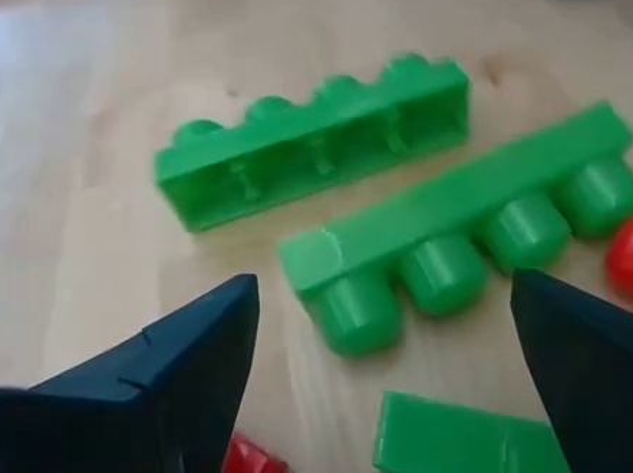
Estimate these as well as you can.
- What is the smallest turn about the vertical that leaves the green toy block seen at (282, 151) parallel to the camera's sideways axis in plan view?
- About 15 deg.
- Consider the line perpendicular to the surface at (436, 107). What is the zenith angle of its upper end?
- About 85 deg.
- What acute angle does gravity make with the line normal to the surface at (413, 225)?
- About 4 deg.
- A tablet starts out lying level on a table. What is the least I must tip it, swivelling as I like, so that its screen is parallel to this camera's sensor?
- About 33 deg.
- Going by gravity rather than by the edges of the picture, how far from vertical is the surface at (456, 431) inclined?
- About 87 deg.
